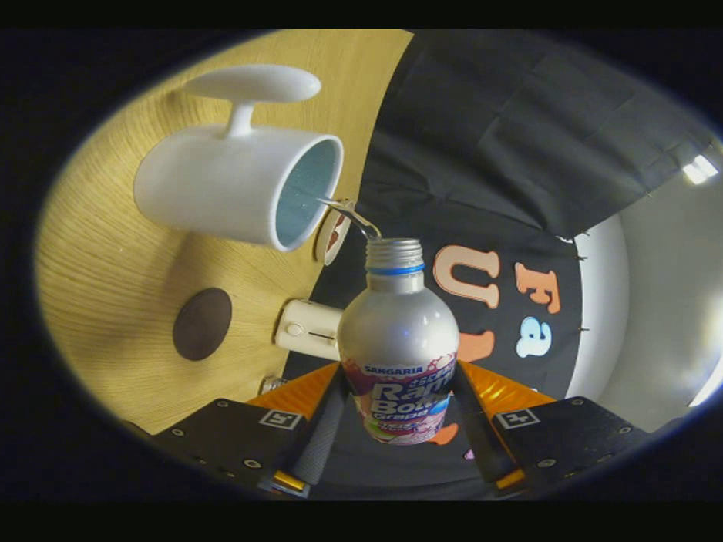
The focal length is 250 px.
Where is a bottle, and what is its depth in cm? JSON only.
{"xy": [398, 329], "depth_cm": 10.5}
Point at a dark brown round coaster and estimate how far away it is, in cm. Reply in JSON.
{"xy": [203, 320], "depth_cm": 18.7}
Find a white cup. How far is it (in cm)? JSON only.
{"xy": [230, 181], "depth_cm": 5.3}
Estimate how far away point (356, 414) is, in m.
0.70
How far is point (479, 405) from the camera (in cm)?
9.1
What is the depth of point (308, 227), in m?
0.11
